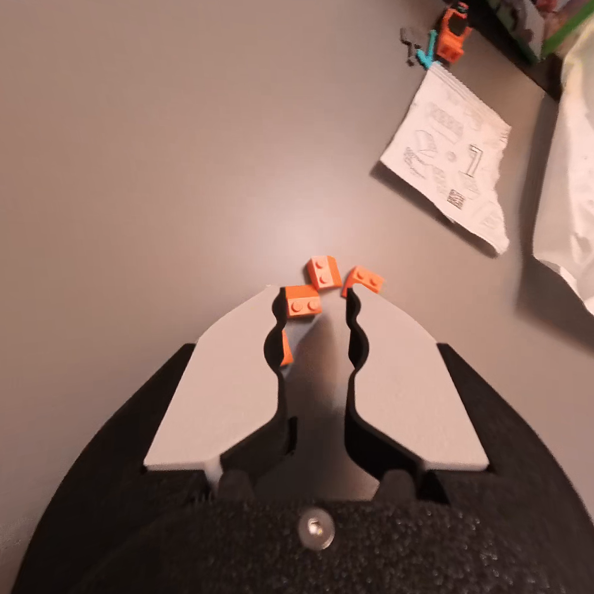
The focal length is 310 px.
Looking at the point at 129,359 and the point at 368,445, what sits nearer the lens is the point at 368,445.
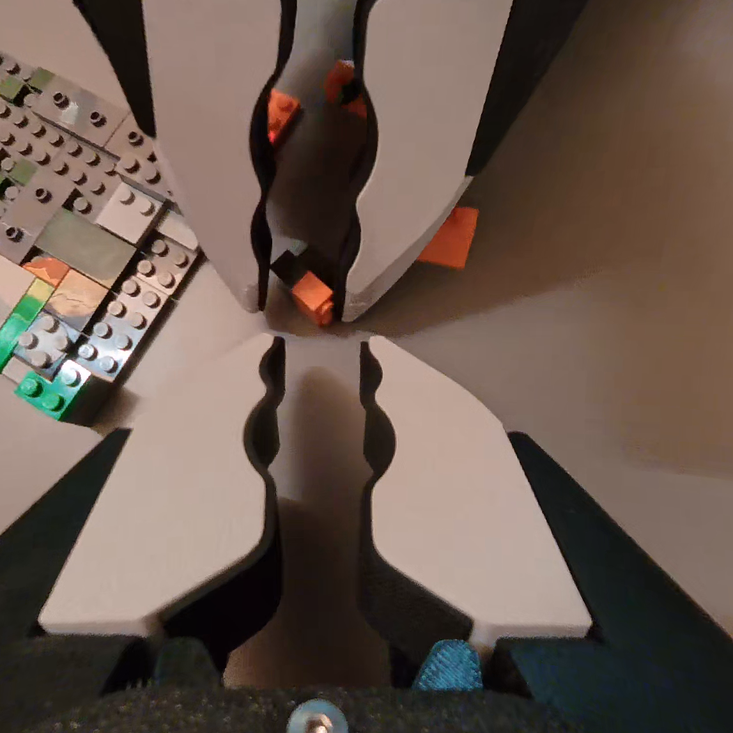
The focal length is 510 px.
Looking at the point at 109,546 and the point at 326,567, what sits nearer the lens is the point at 109,546.
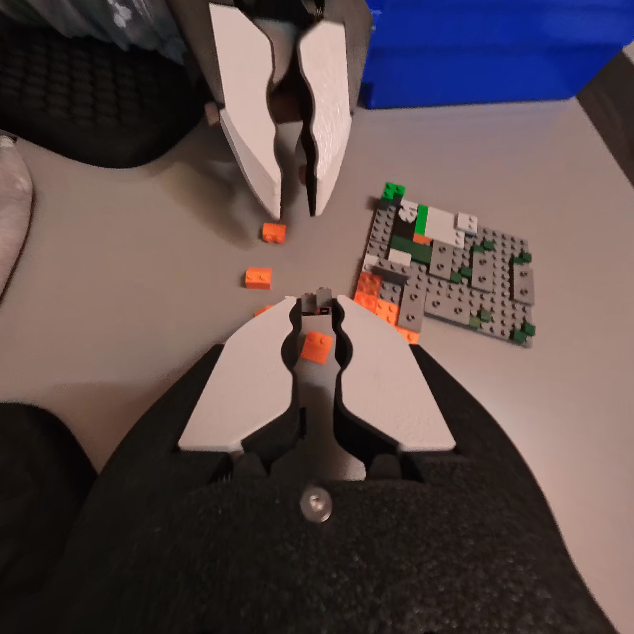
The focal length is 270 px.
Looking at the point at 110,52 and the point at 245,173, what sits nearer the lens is the point at 245,173.
